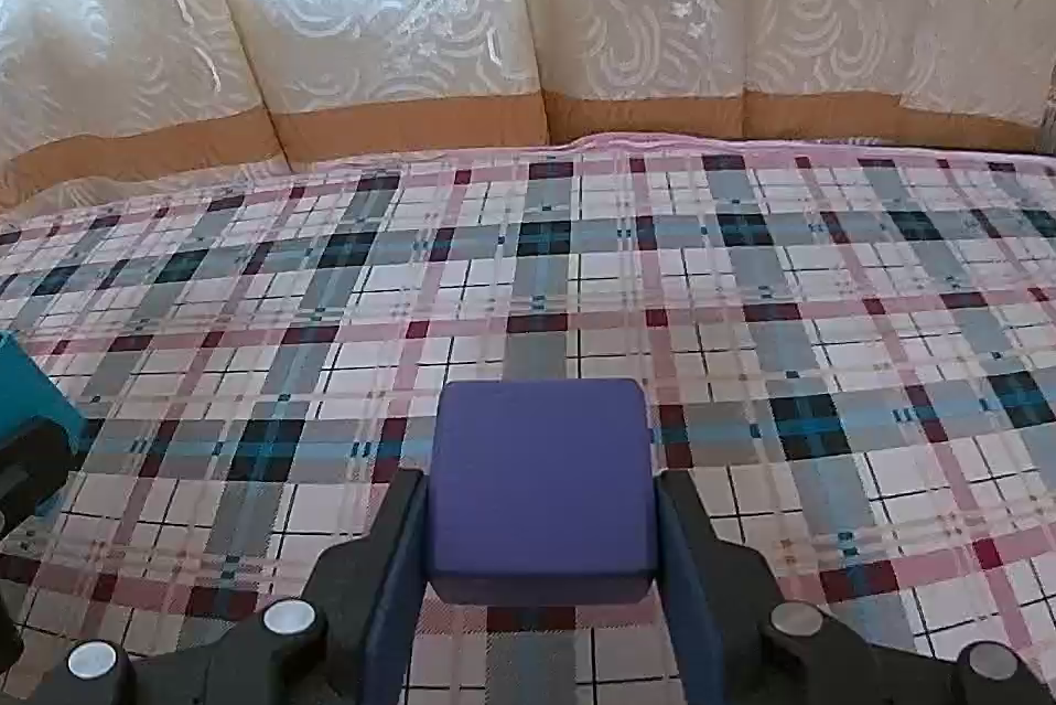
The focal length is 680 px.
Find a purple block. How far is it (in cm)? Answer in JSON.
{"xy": [543, 511], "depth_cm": 10.9}
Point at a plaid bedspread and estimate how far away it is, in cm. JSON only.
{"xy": [984, 397], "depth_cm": 19.0}
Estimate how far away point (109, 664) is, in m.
0.062
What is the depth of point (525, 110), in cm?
33.1
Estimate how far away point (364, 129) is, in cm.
33.9
